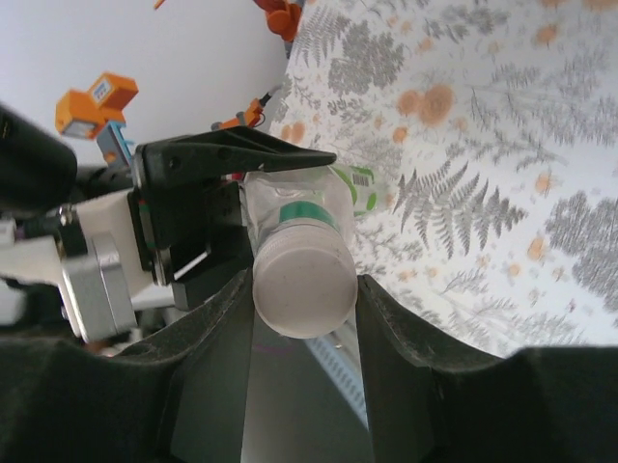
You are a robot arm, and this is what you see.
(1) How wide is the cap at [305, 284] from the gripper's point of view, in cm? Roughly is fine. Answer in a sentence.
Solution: The real-world width of the cap at [305, 284] is close to 4 cm.
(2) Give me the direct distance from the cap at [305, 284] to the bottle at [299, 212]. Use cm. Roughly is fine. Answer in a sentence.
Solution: The actual distance between the cap at [305, 284] and the bottle at [299, 212] is close to 4 cm.
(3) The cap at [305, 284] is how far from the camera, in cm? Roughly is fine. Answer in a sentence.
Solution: The photo places the cap at [305, 284] at a depth of 13 cm.
